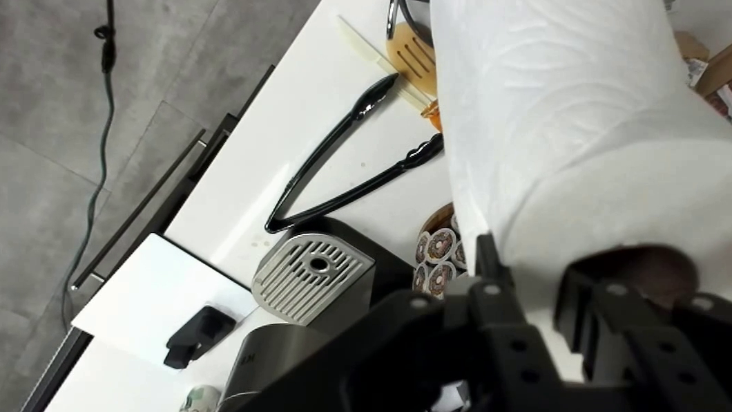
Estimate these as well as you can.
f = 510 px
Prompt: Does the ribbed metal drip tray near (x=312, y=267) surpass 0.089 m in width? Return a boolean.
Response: true

